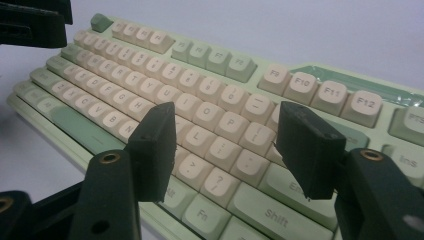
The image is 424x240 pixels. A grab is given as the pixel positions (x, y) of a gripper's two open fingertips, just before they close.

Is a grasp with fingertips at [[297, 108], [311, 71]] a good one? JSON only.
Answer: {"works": true}

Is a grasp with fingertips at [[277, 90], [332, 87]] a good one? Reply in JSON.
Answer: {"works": false, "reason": "too_narrow"}

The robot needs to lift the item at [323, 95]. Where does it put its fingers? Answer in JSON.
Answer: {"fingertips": [[303, 114], [325, 74]]}

